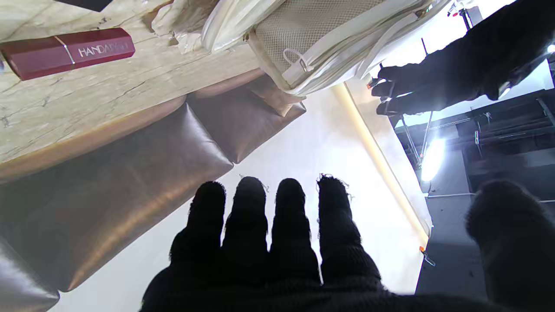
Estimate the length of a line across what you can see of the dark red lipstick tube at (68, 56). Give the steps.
Actual size ≈ 2.6 cm
Opposite edges: (65, 34), (70, 70)
Apparent size = sqrt((70 - 65)^2 + (70 - 34)^2) = 36 px
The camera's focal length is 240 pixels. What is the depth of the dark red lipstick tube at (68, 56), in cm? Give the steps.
Depth = focal length * actual size / apparent size = 240 * 2.6 / 36 = 17.3 cm
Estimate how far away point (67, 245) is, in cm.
37.8
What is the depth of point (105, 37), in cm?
19.2
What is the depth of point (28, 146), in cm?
35.7
